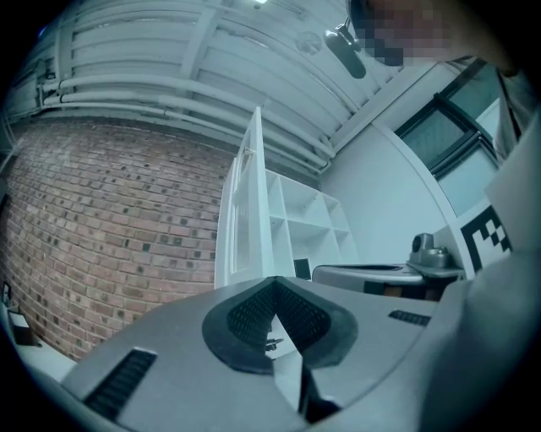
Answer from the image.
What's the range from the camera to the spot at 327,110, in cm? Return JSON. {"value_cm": 120.1}
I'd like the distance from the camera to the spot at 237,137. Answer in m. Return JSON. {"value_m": 1.116}
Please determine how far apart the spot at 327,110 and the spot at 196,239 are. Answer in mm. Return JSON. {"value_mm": 1851}
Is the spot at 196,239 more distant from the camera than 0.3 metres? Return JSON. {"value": true}
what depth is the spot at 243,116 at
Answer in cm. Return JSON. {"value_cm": 100.5}
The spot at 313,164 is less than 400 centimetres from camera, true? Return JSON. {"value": true}
